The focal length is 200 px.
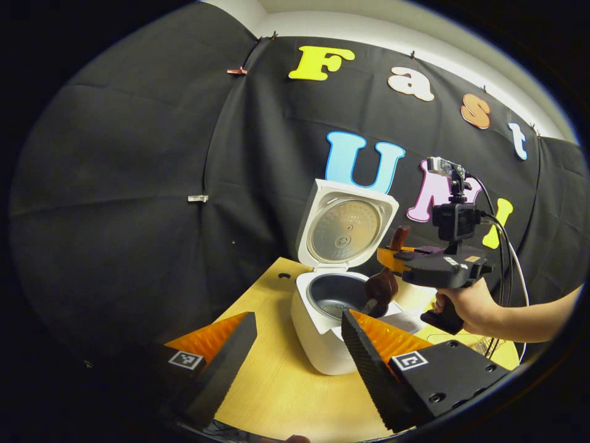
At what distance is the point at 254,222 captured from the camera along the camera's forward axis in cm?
88.0

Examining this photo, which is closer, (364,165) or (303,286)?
(303,286)

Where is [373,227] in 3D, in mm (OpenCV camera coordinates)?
(205, 19, 486)

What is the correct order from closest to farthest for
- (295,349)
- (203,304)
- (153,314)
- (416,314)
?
(416,314) < (295,349) < (153,314) < (203,304)

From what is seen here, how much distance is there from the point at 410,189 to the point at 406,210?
9.9 cm

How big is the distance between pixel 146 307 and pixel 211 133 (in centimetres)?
91.0

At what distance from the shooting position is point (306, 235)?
17.67 inches

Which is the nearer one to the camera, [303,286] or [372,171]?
[303,286]

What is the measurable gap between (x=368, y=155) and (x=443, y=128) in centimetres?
42.1

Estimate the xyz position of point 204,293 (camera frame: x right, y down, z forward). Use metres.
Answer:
(-0.492, 0.440, 0.917)

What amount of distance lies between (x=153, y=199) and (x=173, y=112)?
14.84 inches

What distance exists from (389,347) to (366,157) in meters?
0.783

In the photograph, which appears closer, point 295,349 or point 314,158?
point 295,349

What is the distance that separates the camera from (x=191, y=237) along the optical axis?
806 millimetres

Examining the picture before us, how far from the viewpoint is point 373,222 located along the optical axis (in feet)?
1.560

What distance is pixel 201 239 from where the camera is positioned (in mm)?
867

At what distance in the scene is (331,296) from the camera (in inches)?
20.47

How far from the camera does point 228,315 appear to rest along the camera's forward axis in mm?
435

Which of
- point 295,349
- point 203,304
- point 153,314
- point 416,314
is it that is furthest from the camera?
point 203,304

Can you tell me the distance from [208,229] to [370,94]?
1025 mm

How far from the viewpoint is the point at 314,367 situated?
309mm

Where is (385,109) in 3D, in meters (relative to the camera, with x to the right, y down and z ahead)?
(0.384, -0.548, 0.646)

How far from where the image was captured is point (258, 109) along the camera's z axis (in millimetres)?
749
